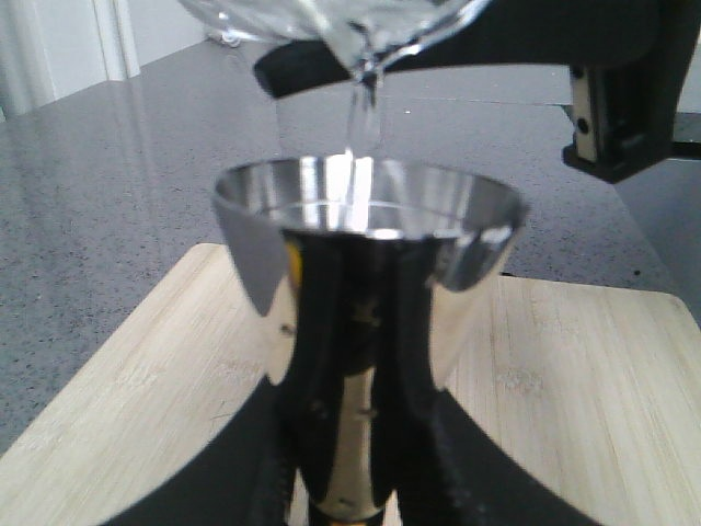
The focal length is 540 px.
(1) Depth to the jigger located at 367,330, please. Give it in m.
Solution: 0.069 meters
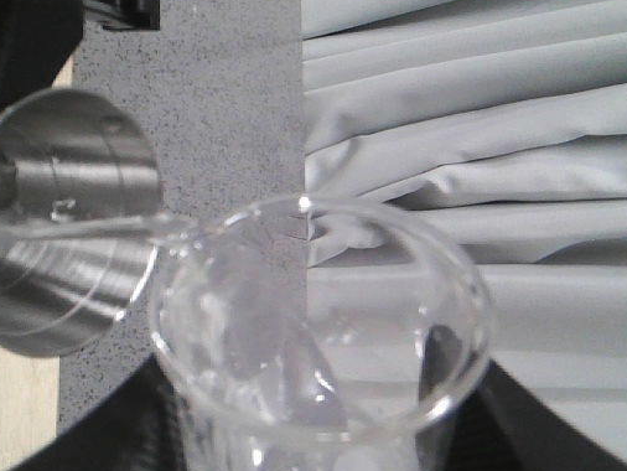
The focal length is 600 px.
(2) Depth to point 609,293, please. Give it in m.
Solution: 0.495 meters
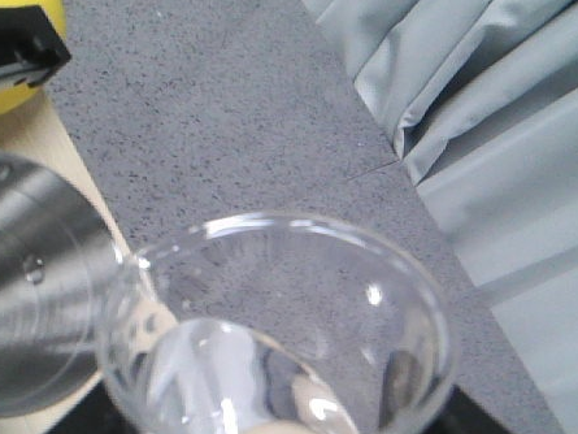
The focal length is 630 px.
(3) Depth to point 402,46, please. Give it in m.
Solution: 0.548 meters
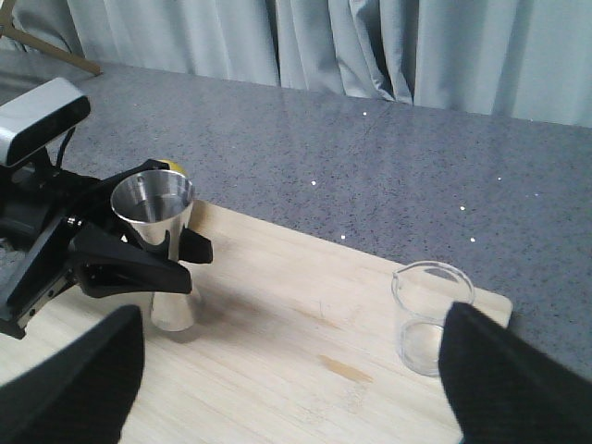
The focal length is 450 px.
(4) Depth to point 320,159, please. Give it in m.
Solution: 0.567 meters
